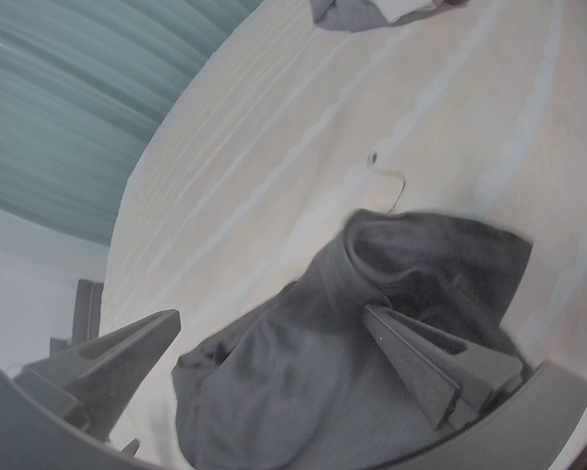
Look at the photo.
dist the point at (340, 197) to the point at (280, 137) (cm)? Reply in plain English.

About 11.1 cm apart.

How much further from the lens than the point at (280, 137) is the point at (159, 98) (cm)? Reply in plain English.

Something like 73.8 cm.

Does the point at (278, 198) or the point at (166, 275) sit farther from the camera? Reply in plain English.

The more distant is the point at (166, 275).

Tell me the distance from the viewpoint to the point at (340, 197). Use cm. Reply in plain English.

15.2 cm or so.

I'd like the distance from the camera to the point at (401, 138). Use cm. Reply in plain English.

Its depth is about 13.2 cm.

